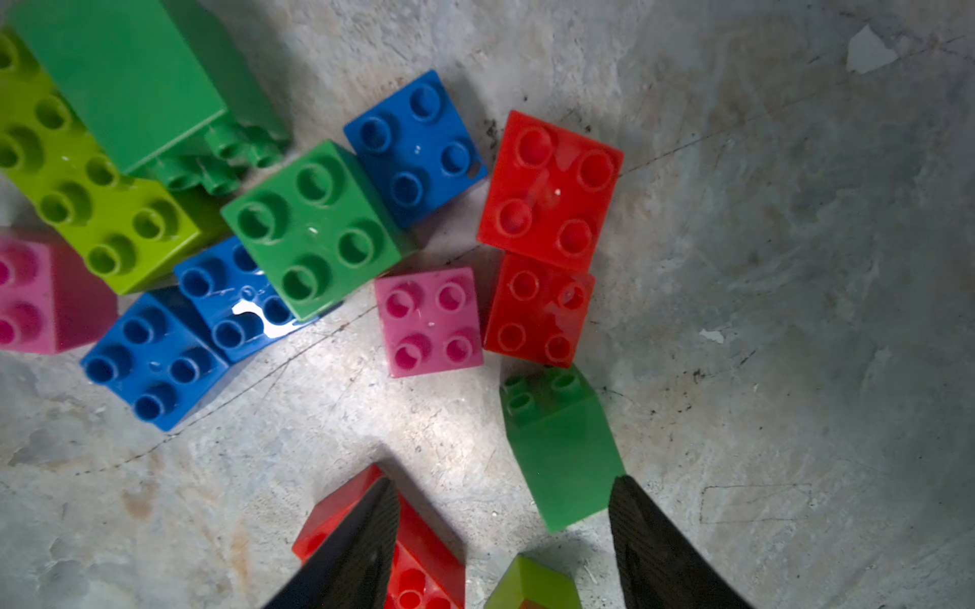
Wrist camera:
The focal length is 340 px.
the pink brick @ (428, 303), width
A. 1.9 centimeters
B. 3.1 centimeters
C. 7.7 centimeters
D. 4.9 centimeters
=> B
